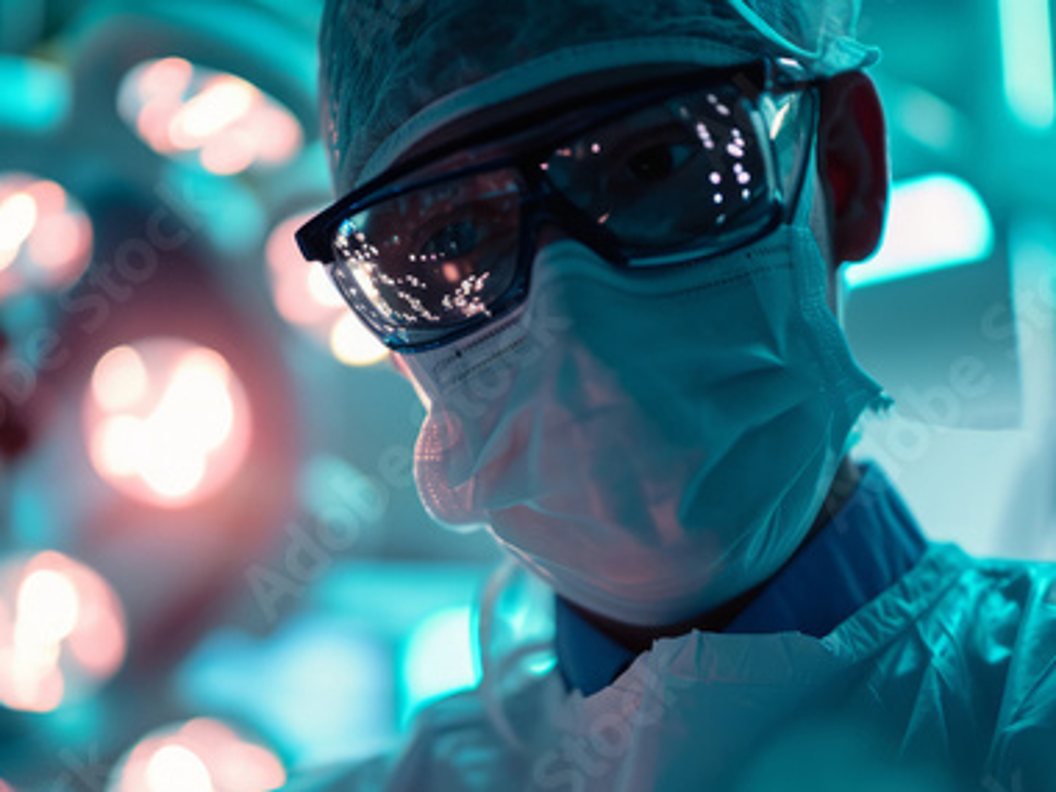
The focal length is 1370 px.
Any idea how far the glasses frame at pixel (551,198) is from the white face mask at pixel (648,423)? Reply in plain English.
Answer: About 0.069 m, straight-line.
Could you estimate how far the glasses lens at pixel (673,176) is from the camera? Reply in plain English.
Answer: About 0.388 m from the camera.
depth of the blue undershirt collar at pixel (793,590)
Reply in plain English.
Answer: Approximately 0.400 m.
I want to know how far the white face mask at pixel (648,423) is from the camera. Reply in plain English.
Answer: It's roughly 0.376 m from the lens.
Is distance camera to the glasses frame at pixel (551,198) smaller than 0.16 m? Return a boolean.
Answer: False
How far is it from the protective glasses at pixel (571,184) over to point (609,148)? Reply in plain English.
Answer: About 0.015 m, straight-line.
